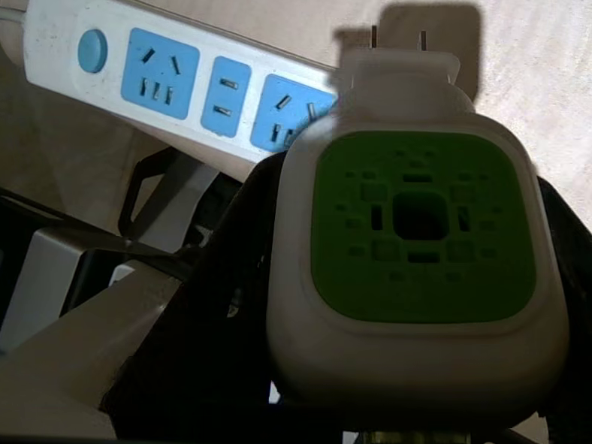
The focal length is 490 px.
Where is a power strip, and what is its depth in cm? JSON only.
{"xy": [207, 87], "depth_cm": 22.3}
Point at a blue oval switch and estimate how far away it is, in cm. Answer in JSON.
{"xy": [94, 49], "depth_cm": 22.8}
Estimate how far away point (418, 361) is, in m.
0.073
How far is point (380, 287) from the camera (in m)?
0.077
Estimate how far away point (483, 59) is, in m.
0.228
